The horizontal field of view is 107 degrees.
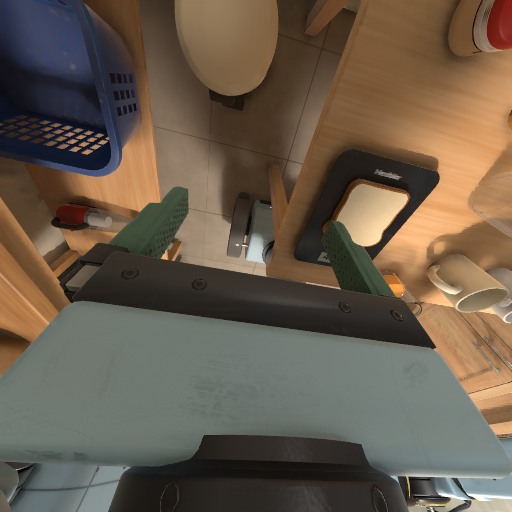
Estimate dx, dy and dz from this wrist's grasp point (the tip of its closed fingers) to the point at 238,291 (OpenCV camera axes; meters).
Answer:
(-0.009, 0.043, -0.088)

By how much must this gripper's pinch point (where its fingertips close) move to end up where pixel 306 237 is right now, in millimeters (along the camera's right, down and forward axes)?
(94, -4, 216)

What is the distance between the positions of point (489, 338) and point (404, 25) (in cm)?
166.9

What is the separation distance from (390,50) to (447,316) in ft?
5.794

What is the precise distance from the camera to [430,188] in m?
0.299

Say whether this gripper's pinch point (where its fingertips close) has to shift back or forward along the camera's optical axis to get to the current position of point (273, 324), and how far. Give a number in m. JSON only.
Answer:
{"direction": "back", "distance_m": 0.094}

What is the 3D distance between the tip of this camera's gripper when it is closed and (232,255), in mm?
839

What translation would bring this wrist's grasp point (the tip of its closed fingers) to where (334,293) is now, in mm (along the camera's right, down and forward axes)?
(26, 45, -79)

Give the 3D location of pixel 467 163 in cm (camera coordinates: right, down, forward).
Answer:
(32.5, -14.2, 29.0)

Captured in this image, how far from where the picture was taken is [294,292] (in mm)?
66

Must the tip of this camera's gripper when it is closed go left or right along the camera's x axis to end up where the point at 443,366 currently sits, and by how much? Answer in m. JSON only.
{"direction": "right", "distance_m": 0.053}

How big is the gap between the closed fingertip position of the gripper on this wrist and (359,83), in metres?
0.237

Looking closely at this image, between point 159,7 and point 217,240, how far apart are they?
1.017 metres

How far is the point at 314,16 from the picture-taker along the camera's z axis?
1.835 feet

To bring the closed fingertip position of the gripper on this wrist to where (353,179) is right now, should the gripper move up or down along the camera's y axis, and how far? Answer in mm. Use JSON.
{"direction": "up", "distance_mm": 87}

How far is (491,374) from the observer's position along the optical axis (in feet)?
3.507

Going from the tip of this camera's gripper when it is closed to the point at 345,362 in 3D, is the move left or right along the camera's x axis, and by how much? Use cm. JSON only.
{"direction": "right", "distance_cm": 2.0}

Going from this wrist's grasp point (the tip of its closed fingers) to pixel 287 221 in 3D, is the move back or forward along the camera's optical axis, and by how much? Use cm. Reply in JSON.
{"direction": "forward", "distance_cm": 21.5}

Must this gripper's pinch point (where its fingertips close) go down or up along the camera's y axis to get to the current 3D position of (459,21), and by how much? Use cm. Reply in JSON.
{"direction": "up", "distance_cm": 20.6}

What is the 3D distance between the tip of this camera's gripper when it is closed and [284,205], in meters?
0.513
